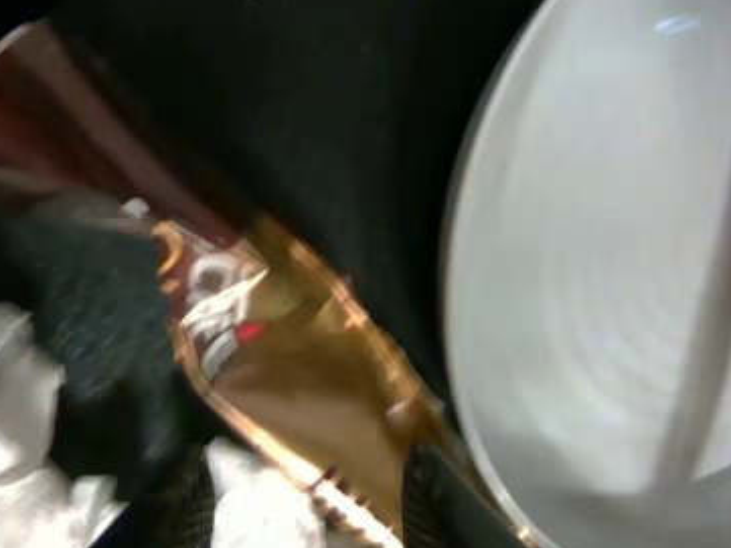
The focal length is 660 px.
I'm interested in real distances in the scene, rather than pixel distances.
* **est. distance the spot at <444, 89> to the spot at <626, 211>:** 6.0 centimeters.
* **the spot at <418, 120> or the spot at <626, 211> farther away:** The spot at <626, 211>.
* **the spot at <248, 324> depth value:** 11.8 centimeters.
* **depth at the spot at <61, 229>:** 12.6 centimeters.
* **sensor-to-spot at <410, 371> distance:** 15.4 centimeters.
